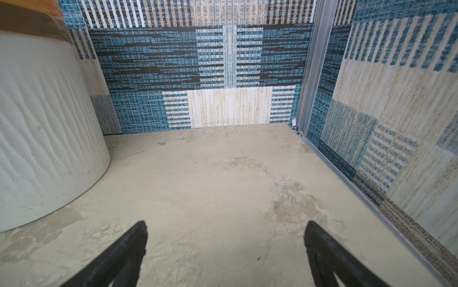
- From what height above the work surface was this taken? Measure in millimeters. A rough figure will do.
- Around 217 mm
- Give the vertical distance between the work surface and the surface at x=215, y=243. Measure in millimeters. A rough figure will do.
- Around 0 mm
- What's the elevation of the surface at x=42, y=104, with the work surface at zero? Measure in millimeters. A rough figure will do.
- Around 151 mm
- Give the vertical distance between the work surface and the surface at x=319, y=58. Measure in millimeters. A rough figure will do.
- Around 173 mm
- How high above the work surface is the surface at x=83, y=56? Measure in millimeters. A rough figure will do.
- Around 187 mm
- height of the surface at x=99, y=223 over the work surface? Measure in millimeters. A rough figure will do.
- Around 0 mm
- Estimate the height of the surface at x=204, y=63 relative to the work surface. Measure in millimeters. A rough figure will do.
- Around 164 mm
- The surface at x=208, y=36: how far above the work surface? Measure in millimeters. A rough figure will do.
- Around 222 mm
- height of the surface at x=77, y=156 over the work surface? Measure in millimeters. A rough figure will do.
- Around 65 mm
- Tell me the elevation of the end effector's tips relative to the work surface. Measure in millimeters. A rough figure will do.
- Around 125 mm
